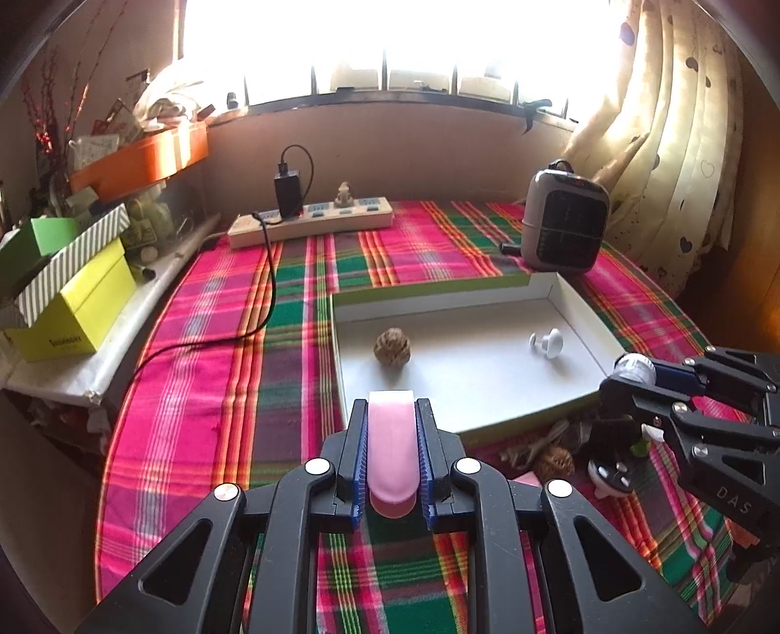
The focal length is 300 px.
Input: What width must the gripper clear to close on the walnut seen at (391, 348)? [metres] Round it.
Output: 0.03
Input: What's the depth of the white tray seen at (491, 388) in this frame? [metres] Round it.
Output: 0.22
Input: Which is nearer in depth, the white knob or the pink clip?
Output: pink clip
